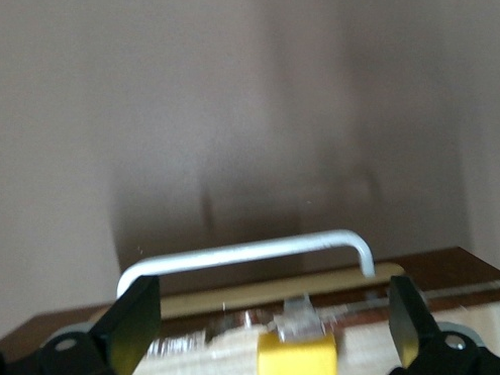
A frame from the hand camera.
### To center the yellow block at (297,354) on the gripper's axis, what sideways and vertical motion is required, in centimeters?
The offset is 0.8 cm right and 9.9 cm down.

### How far away along the pointing direction is the yellow block at (297,354) from the gripper fingertips, in centimeters?
Around 10.1 cm forward.

